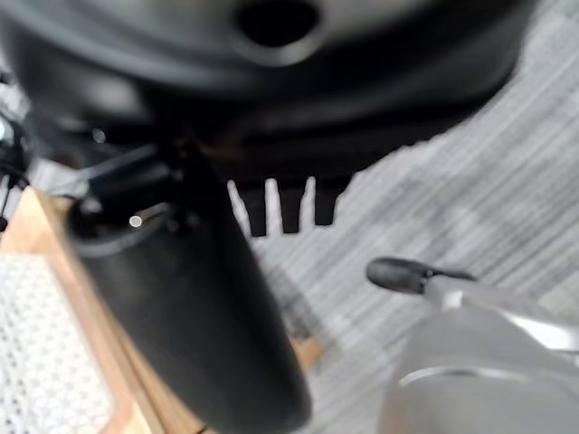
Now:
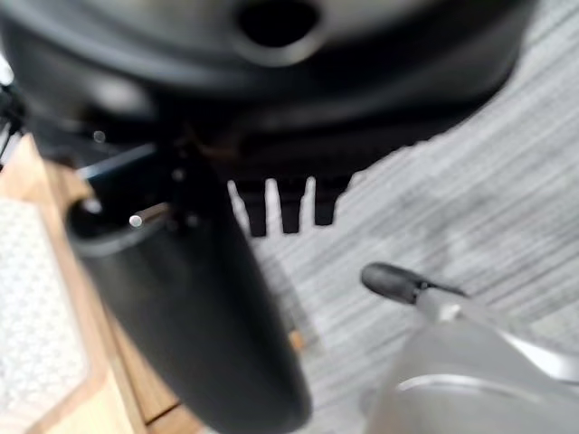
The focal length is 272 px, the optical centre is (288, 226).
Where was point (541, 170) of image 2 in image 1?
[526, 143]
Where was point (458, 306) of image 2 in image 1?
[461, 292]
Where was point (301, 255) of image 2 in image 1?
[306, 261]
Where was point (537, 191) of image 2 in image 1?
[526, 164]
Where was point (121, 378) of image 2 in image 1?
[147, 409]
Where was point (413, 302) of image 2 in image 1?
[421, 292]
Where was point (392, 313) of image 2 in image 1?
[402, 305]
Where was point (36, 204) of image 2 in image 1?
[44, 255]
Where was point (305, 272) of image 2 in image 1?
[312, 277]
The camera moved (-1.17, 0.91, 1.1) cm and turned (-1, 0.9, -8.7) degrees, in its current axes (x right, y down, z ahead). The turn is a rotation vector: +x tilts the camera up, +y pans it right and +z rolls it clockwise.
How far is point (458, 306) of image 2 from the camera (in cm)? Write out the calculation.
In image 1: (461, 292)
Lens distortion: small
With the camera's turn undone = (461, 292) rotated by (1, -0.9, 8.7) degrees = (443, 311)
Disparity in x = 443 - 458 = -15 px
Pixels from centre = 443 - 288 = 155 px
Depth = (focal length * move right - pixels from centre * move ahead) / disparity = (272 * (-1.17) - 155 * 1.1) / (-15) = (-318.24 - 170.5) / (-15) = -488.74 / (-15) = 32.6 cm
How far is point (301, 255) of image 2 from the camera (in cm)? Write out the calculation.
In image 1: (306, 261)
Lens distortion: small
With the camera's turn undone = (306, 261) rotated by (1, -0.9, 8.7) degrees = (297, 258)
Disparity in x = 297 - 301 = -4 px, too small to triangulate
Depth by eye ~ 68.9 cm
